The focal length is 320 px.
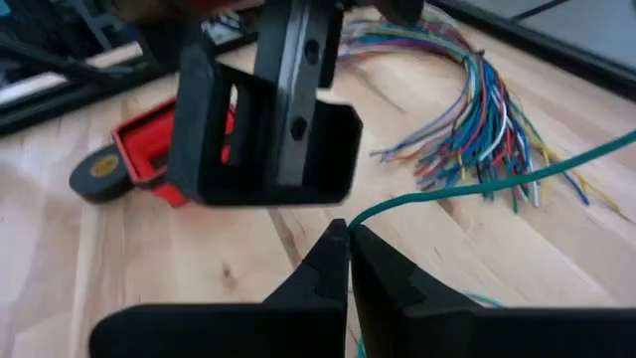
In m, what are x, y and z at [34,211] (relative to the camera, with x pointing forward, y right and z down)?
(0.349, -0.313, 0.034)

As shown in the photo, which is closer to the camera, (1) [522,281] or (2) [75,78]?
(1) [522,281]

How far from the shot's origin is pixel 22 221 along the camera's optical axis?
0.343 metres

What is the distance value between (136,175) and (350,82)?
26.7cm

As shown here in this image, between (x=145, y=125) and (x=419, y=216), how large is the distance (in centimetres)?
29.8

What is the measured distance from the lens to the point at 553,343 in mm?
36

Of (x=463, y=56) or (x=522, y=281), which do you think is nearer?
(x=522, y=281)

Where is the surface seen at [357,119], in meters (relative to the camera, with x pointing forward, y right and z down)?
(0.106, 0.012, -0.020)

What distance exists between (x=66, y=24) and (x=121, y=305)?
2.429 meters

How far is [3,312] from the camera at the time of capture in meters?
0.271

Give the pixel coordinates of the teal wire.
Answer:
[363,216]

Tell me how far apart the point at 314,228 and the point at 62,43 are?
2.511 m

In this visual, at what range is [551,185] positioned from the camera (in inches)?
10.34

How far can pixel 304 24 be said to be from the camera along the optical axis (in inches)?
3.20

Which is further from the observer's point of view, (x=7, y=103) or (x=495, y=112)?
(x=7, y=103)

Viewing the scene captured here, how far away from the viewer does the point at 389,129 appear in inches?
13.35

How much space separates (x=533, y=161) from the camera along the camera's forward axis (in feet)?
0.900

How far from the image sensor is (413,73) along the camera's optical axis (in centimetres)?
39.9
